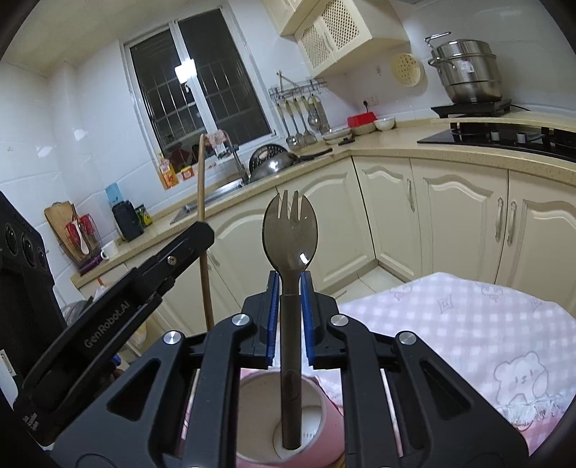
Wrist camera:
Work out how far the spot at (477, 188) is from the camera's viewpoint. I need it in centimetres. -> 48.8
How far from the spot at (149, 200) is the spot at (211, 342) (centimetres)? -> 160.9
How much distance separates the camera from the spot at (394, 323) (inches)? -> 9.6
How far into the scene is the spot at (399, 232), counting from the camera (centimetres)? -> 100.3
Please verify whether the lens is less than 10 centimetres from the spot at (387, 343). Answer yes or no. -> yes
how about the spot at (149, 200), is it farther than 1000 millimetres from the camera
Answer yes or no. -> yes
